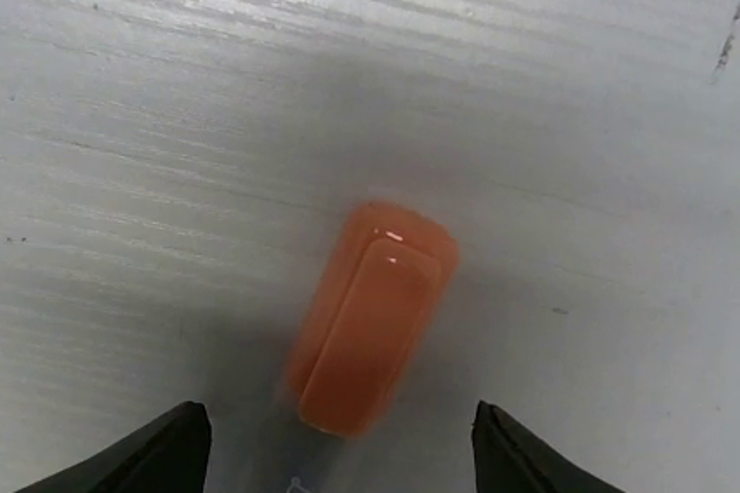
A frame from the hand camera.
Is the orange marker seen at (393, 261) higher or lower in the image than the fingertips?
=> higher
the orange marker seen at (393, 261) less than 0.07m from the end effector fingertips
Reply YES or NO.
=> YES
